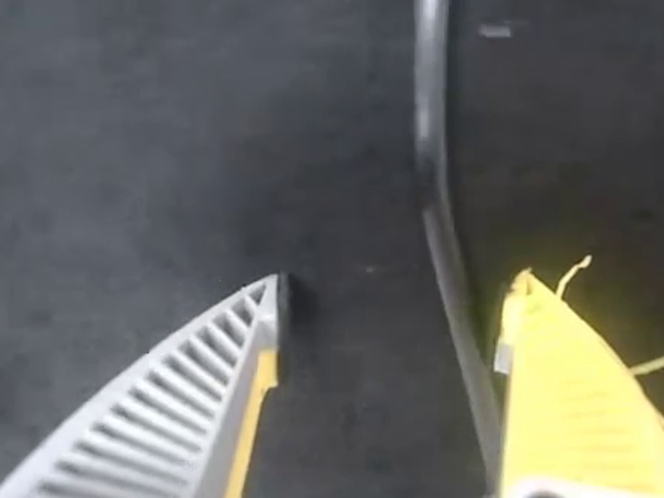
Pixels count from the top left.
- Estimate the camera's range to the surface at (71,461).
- 8.9 centimetres
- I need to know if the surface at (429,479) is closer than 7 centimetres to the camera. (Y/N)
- N
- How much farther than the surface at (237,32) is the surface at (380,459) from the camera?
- 3.2 centimetres
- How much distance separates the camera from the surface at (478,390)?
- 13.4 centimetres
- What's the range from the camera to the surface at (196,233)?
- 12.2 centimetres
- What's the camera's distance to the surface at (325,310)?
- 12.8 centimetres
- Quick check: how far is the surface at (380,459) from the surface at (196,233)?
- 5.9 centimetres
